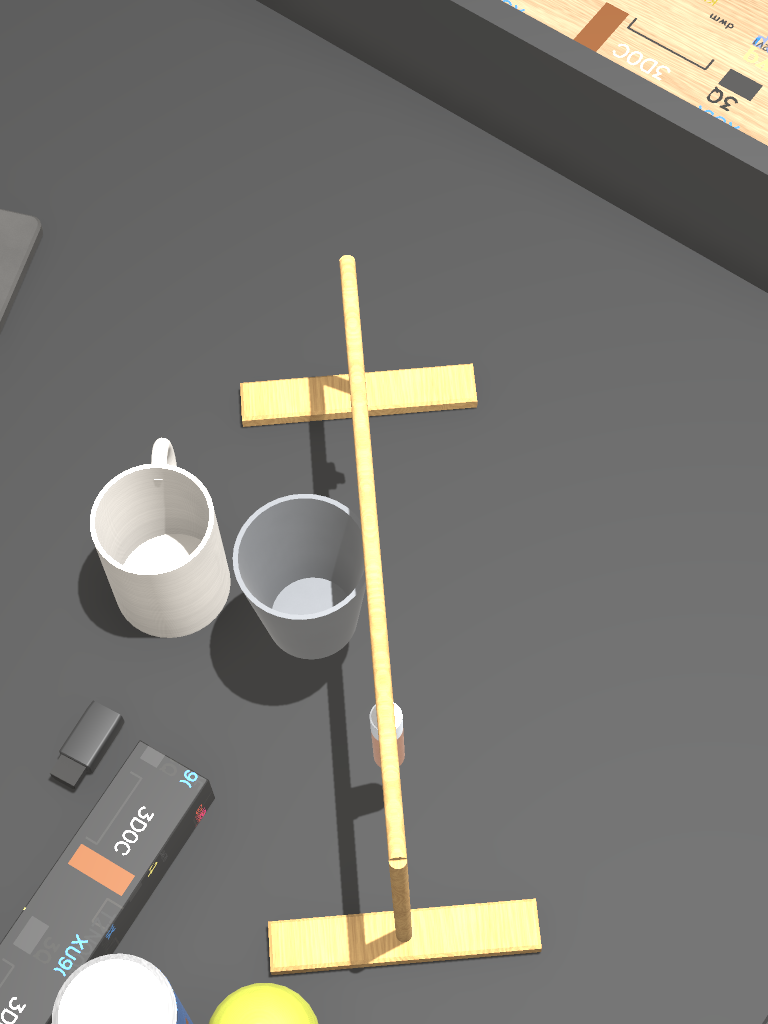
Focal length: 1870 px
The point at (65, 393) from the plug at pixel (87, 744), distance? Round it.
0.3 meters
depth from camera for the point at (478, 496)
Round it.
1.2 meters
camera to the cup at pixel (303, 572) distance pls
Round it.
1.2 meters
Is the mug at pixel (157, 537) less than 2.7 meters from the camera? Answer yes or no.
yes
